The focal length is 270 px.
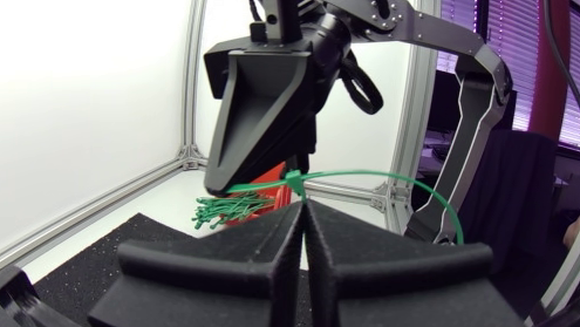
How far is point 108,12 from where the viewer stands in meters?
0.454

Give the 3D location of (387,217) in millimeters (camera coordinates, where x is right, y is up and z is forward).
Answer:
(264, -153, 688)

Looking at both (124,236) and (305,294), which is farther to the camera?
(124,236)

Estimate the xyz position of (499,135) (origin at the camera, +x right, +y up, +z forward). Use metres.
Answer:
(0.778, 0.082, 0.761)

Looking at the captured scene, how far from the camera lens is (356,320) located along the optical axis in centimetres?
3.3

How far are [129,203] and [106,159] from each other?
0.436 ft

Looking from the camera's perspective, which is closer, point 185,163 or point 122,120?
point 122,120

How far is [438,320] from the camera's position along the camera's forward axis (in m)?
0.030

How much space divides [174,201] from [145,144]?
204 mm

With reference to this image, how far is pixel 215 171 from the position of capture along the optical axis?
11.4cm

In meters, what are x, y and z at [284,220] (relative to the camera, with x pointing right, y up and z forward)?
(-0.002, -0.017, 0.079)

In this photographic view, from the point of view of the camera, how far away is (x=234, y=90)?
0.456 feet

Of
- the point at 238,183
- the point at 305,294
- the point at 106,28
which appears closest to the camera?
the point at 238,183

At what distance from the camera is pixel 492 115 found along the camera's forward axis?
0.335m

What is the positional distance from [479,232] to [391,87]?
73.1cm

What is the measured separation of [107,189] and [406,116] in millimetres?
855

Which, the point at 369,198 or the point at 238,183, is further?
the point at 369,198

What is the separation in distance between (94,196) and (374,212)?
0.781 meters

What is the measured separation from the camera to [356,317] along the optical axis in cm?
3.4

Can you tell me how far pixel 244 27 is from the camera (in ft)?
2.497

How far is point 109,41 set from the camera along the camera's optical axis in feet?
1.625

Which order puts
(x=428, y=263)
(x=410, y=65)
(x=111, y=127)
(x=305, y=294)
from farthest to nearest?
(x=410, y=65), (x=111, y=127), (x=305, y=294), (x=428, y=263)

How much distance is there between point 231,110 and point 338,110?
674mm
